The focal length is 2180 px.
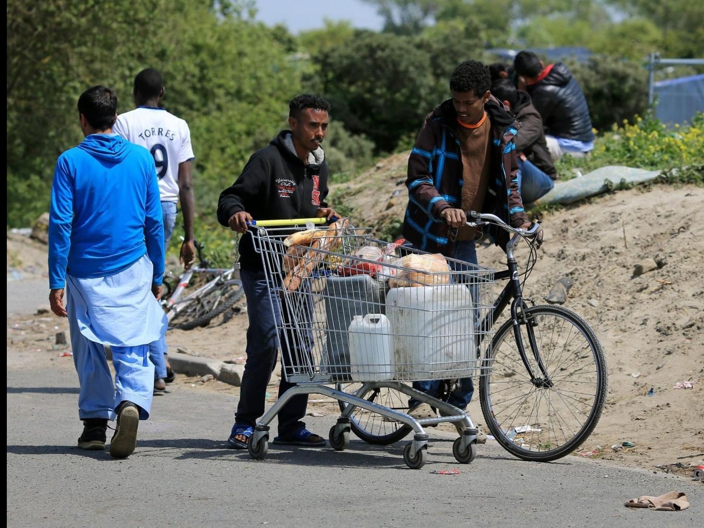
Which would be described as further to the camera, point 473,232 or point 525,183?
point 525,183

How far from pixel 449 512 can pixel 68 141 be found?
41.1 metres

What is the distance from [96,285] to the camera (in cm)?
1236

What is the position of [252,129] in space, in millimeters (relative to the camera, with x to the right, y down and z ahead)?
(-2866, -3854, 62720)

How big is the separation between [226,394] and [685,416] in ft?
16.1

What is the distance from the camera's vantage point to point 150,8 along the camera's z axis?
1856 inches

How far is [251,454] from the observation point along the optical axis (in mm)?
12327

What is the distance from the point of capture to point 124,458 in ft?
40.1

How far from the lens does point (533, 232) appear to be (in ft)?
40.0

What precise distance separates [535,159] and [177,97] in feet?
134

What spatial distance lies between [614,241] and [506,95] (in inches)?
71.1

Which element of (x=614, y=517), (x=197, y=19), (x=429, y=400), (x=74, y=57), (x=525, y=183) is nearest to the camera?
(x=614, y=517)

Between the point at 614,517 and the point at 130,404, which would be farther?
the point at 130,404

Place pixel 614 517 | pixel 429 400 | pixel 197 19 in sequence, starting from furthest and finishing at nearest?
pixel 197 19
pixel 429 400
pixel 614 517

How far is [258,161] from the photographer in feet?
41.4

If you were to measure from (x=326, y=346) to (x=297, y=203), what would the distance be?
1.42m

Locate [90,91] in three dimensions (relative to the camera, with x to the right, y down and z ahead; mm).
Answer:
(-1513, -1001, 12641)

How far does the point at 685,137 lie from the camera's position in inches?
975

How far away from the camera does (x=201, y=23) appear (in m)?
66.0

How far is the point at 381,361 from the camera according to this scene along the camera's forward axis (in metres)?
11.4

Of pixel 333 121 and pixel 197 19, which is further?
pixel 197 19

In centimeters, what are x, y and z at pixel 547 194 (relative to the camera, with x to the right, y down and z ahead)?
(199, -70, 2220)

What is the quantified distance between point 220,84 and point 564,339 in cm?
5236
